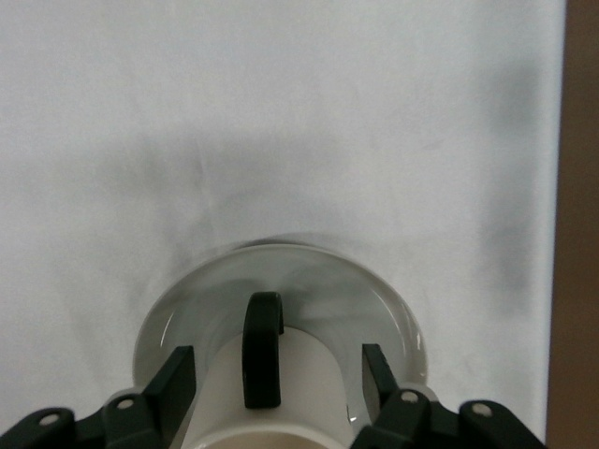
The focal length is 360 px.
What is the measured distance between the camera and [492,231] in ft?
0.721

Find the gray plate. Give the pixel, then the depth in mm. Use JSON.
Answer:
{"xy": [309, 282], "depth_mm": 221}

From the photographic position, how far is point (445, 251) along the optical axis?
223mm

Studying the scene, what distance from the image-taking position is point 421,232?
21.9cm

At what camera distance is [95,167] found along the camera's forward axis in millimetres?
206

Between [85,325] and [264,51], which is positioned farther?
[85,325]

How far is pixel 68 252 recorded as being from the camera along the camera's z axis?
0.219 meters

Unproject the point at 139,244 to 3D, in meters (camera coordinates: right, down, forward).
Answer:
(-0.098, 0.011, 0.218)

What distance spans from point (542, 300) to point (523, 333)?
2.5 cm

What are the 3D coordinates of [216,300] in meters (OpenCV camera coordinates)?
(-0.052, 0.046, 0.223)

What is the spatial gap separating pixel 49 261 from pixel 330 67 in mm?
203

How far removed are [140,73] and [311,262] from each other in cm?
14.1

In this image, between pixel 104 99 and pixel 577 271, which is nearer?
pixel 104 99

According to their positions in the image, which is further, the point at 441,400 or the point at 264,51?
the point at 441,400

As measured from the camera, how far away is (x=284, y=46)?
19.0 centimetres

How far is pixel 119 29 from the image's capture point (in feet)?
0.612

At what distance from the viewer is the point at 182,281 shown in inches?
8.49
